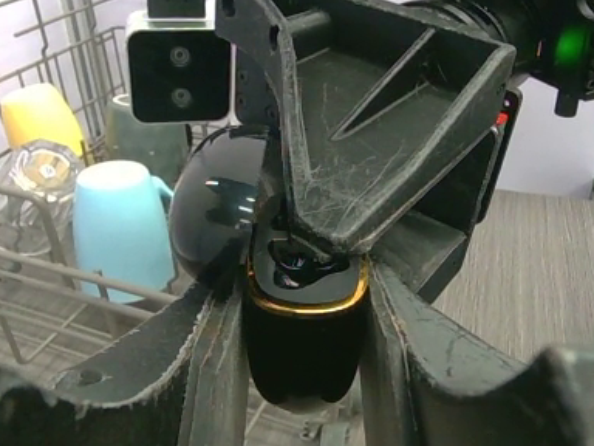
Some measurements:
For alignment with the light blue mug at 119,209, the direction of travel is left.
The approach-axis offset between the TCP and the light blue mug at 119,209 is 8.7 in.
